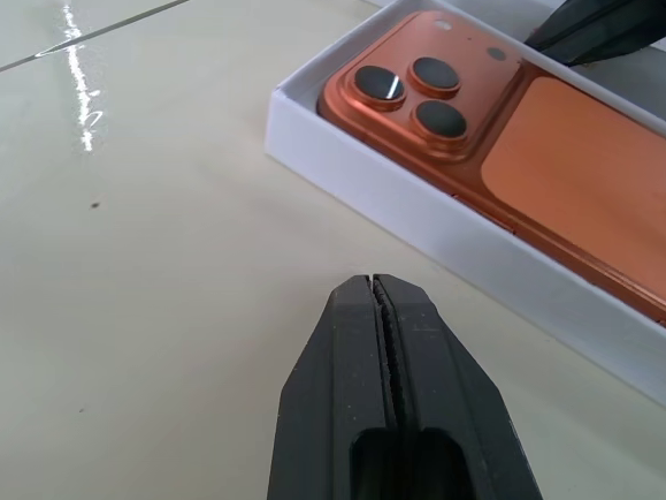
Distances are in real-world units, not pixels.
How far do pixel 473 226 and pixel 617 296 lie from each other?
1.45 inches

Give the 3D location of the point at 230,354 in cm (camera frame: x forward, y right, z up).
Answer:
(9.2, -2.1, -2.1)

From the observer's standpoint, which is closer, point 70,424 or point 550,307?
point 70,424

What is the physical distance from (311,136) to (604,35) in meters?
0.12

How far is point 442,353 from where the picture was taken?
6.7cm

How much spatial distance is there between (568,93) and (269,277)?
11.9 centimetres

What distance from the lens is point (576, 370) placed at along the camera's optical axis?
11.1 cm

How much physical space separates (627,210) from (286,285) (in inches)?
3.59

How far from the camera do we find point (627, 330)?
0.334ft

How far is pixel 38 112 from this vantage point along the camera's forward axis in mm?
124

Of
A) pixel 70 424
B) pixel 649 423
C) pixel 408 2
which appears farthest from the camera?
pixel 408 2

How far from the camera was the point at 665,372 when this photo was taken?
0.343ft

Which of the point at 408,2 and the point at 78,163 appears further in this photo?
the point at 408,2

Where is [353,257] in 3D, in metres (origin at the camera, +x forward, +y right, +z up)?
(0.116, 0.005, -0.002)

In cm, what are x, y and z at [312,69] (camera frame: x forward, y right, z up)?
(12.2, -0.6, 4.9)

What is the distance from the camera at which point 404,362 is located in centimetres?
6.5

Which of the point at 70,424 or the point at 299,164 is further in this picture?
the point at 299,164

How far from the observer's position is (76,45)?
0.475 feet

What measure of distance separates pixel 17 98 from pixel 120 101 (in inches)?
1.06

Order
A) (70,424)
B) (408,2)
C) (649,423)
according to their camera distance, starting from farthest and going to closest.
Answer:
(408,2) > (649,423) > (70,424)

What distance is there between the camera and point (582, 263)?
0.344ft

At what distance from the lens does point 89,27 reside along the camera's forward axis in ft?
0.49
